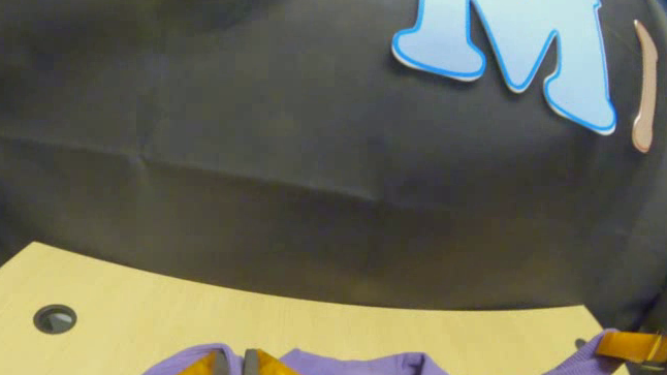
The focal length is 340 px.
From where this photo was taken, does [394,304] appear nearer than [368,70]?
No

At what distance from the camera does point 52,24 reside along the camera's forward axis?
331 mm

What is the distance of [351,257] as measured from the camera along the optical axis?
476 millimetres

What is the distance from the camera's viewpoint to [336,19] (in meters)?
0.377

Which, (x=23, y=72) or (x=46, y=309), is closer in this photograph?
(x=46, y=309)

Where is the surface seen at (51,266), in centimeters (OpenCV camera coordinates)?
(-43.0, 14.1, 36.1)

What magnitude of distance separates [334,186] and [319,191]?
0.021m

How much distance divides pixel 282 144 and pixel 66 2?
458 mm

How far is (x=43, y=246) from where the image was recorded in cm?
39.7

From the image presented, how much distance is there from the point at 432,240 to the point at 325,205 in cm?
17.8

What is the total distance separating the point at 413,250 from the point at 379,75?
11.10 inches

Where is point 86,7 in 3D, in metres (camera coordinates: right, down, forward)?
(-0.350, -0.336, 0.334)

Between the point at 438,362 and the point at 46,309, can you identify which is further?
the point at 438,362

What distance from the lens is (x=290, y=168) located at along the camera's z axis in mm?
424

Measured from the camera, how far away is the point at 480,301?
54.9 cm

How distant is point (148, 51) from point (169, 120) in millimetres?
120

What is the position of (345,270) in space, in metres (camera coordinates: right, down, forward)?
(0.022, 0.138, 0.482)

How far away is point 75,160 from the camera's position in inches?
15.54

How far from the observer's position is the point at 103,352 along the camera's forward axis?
0.263m

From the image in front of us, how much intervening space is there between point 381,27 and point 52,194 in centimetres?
59.4

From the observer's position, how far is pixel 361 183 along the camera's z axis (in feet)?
1.440
